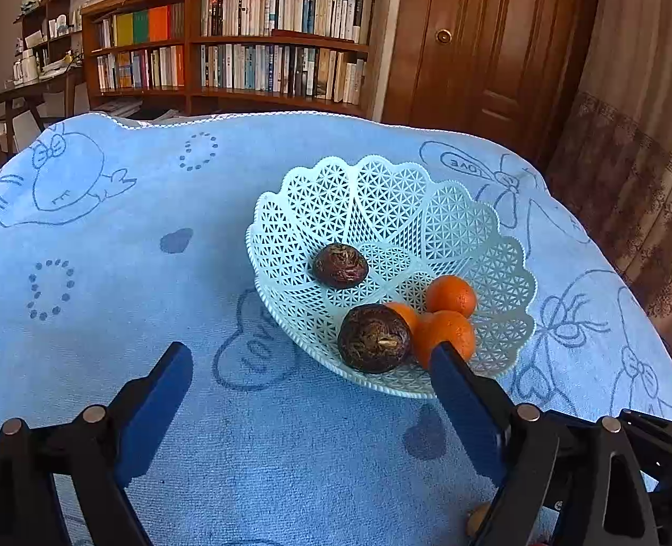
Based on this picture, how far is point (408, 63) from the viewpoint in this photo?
1167 millimetres

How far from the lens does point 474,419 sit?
0.082 meters

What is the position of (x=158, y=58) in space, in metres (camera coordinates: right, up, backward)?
(-0.858, 1.061, -1.187)

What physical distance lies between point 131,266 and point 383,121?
1383 mm

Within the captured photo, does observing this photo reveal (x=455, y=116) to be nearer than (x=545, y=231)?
No

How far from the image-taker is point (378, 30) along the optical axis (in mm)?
991

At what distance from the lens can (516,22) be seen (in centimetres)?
89.4

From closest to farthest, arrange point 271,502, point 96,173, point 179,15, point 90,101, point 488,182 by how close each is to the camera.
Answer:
point 271,502, point 96,173, point 488,182, point 179,15, point 90,101

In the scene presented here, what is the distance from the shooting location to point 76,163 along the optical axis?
26.6 centimetres

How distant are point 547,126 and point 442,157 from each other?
1.118 meters

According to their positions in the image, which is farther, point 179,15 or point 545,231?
point 179,15

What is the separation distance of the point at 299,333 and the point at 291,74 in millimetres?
1313

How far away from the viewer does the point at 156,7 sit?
1009 millimetres

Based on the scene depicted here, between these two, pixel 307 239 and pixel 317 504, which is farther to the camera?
pixel 307 239

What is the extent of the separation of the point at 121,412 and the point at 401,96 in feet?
4.911

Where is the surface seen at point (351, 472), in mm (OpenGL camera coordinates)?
(11, -115, -163)

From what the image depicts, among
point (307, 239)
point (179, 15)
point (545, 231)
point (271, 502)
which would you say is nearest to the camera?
point (271, 502)

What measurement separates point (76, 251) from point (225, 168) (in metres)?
0.196

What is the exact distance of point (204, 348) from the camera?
7.96 inches

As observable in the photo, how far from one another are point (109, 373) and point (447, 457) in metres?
0.224

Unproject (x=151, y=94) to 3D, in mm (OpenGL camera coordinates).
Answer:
(-913, 898, -1276)

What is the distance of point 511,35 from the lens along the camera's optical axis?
3.088 feet

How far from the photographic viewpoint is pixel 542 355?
0.236 meters
